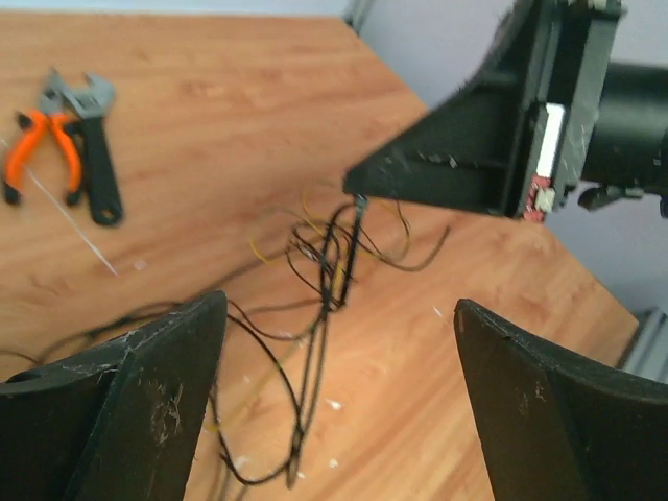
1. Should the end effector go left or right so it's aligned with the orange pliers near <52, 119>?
Horizontally, the orange pliers near <52, 119> is offset from the gripper to the left.
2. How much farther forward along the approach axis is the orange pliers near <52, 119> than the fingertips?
Measured along the approach axis, the fingertips are short of the orange pliers near <52, 119> by 23 cm.
